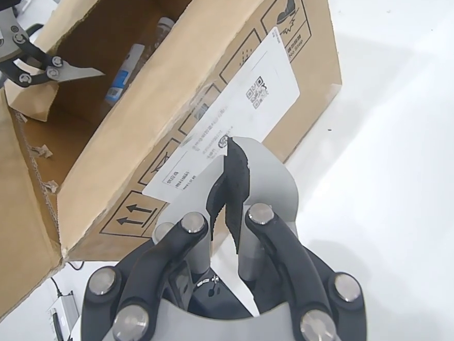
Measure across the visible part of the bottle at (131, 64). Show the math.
True size: about 15.7 cm
Edge pixels: (104, 101), (166, 17)
Size in pixels = sqrt((166 - 104)^2 + (101 - 17)^2) = 104 px
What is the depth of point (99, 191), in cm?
15.3
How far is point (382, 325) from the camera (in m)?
0.180
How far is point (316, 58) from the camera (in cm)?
19.1
